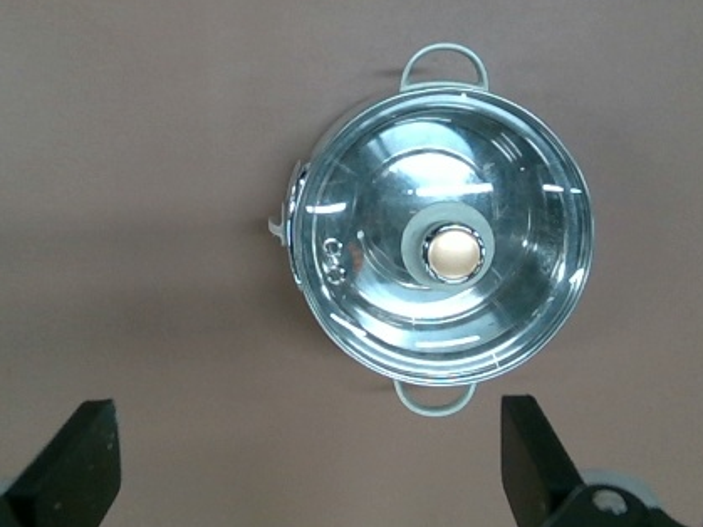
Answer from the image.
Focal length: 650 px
Not the length, the width: how wide is the pot near [433, 227]?
A. 24.1cm
B. 11.7cm
C. 5.7cm
D. 49.6cm
-> A.
